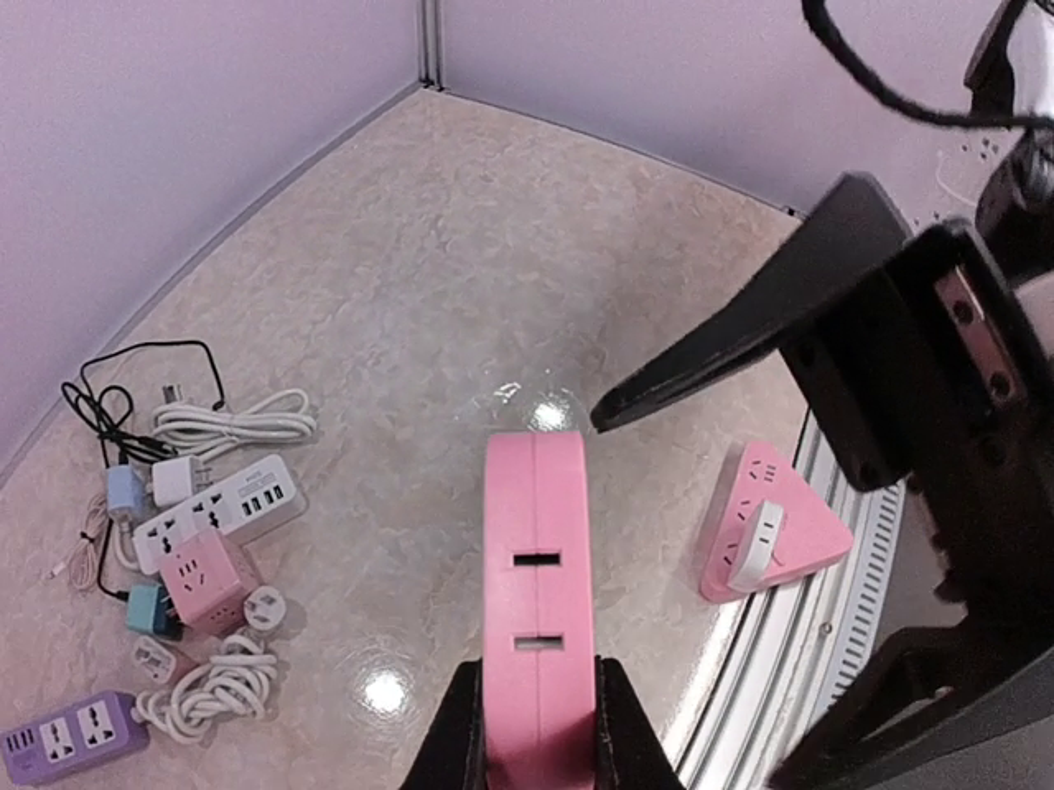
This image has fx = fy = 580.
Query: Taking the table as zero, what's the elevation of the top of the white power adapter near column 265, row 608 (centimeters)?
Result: 4.3
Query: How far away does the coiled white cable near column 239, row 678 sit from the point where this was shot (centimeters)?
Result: 36.1
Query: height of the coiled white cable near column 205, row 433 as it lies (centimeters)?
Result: 4.1
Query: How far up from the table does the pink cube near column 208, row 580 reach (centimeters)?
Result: 6.0
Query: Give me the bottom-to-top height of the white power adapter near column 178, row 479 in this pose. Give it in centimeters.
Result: 3.4
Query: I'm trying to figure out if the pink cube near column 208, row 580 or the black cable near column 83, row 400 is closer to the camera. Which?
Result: pink cube
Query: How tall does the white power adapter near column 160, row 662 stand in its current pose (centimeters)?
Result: 4.7
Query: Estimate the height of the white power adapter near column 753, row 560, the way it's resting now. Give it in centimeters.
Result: 9.2
